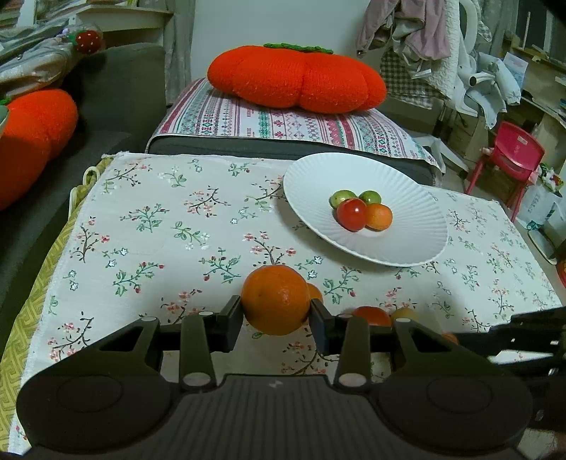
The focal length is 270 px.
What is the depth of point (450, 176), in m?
1.291
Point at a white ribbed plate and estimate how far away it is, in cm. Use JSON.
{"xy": [415, 238], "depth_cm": 28.8}
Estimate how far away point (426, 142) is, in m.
1.315
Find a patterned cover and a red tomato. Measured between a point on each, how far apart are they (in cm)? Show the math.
Patterned cover: pixel (203, 110), depth ≈ 41.3 cm
Red tomato: pixel (352, 211), depth ≈ 28.8 cm
Gap in the image plane ≈ 29.1 cm
Depth gap = 41.3 - 28.8 = 12.5 cm
Total distance = √(gap in the image plane² + depth gap²) = √(29.1² + 12.5²) = 31.7 cm
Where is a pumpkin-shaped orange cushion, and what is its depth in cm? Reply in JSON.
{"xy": [270, 77], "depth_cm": 37.5}
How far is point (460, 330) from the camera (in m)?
0.222
